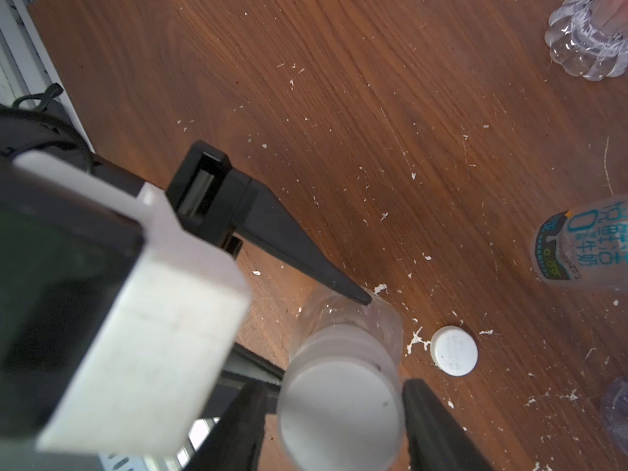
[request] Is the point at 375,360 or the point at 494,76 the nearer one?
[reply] the point at 375,360
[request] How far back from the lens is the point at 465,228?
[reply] 30.2 cm
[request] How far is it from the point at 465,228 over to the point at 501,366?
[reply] 12.7 cm
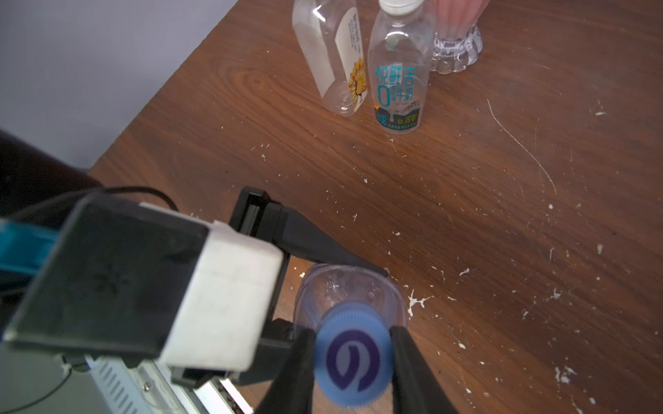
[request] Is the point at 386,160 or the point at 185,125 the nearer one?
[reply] the point at 386,160
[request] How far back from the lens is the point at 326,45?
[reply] 25.3 cm
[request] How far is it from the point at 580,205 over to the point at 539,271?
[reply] 9.3 cm
